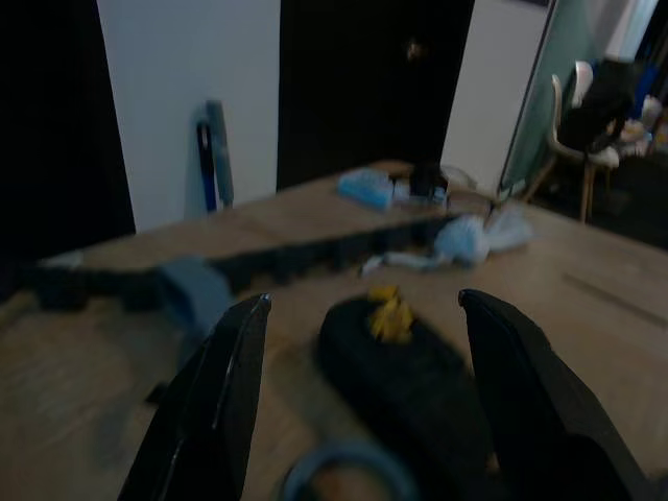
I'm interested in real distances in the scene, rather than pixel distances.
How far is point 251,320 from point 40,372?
0.257 meters

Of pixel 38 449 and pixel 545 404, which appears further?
pixel 38 449

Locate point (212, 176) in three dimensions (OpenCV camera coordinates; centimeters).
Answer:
(-24.0, -13.2, 84.1)

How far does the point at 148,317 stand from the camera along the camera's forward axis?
0.328 meters

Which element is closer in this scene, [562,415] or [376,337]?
[562,415]

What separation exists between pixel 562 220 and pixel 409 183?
8.31 inches

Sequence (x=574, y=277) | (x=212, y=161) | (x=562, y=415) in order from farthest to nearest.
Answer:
(x=212, y=161) → (x=574, y=277) → (x=562, y=415)

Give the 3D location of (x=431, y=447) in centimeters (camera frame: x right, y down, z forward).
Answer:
(4.9, 10.3, 21.8)

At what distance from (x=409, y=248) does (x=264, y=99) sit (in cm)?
57.2

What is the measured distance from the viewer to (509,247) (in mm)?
479

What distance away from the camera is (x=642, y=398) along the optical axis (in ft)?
0.995

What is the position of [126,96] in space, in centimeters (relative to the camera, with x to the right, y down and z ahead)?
(-33.3, -23.6, 68.5)

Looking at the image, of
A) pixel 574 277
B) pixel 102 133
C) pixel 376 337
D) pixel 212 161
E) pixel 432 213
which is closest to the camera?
pixel 376 337

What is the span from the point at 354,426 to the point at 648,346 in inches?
10.52

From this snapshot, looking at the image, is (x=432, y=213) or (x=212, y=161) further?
(x=212, y=161)

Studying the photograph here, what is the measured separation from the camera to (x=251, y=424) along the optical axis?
0.285 feet

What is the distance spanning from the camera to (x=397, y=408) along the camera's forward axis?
23.5cm

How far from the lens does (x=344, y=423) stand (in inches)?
10.30

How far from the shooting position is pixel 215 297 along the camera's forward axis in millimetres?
282

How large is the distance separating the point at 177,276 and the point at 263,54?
676 mm

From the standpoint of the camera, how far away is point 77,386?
0.872ft

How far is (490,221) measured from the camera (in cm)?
47.9

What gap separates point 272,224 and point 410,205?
0.621 feet
